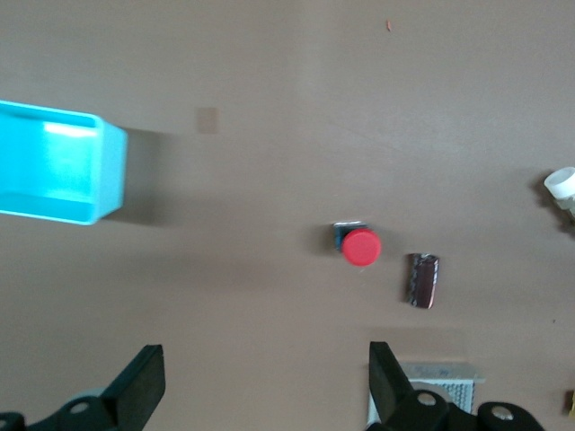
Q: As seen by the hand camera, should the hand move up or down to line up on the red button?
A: Go up.
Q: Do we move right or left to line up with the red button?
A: Right!
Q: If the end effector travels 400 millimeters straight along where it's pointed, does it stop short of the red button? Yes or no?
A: no
